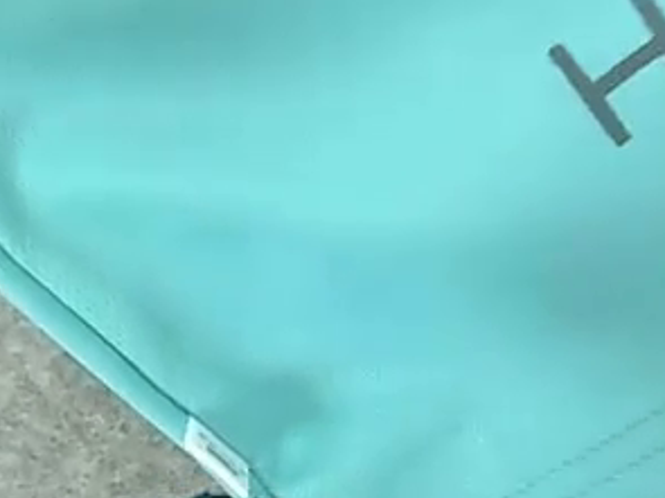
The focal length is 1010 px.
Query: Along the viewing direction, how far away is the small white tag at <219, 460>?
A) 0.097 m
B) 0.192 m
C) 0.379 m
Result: B
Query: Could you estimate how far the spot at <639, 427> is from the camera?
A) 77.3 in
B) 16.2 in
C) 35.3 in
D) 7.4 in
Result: D
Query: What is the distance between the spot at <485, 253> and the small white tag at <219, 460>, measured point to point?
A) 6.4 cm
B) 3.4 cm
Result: A
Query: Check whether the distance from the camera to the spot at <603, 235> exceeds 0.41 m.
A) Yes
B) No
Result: B
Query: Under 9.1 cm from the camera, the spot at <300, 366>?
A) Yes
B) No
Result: B
